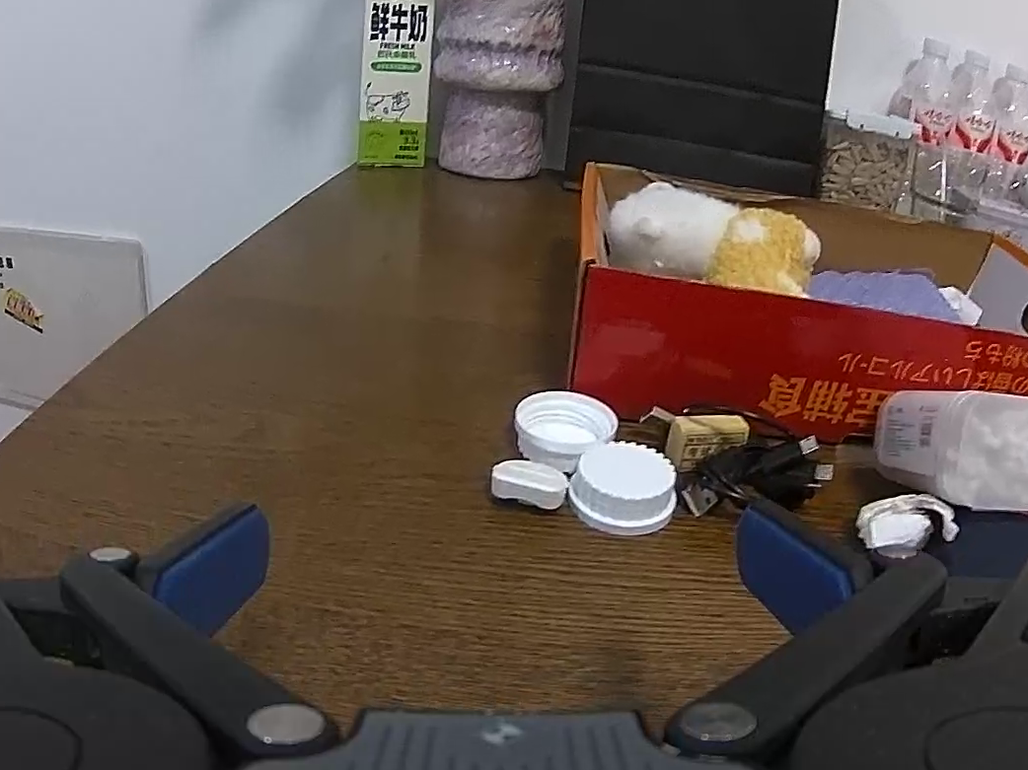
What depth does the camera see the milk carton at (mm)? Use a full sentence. The depth of the milk carton is 717 mm.
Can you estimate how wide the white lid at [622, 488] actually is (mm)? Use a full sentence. The span of the white lid at [622, 488] from edge to edge is 38 mm.
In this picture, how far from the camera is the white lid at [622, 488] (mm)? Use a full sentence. The camera sees the white lid at [622, 488] at a depth of 259 mm.
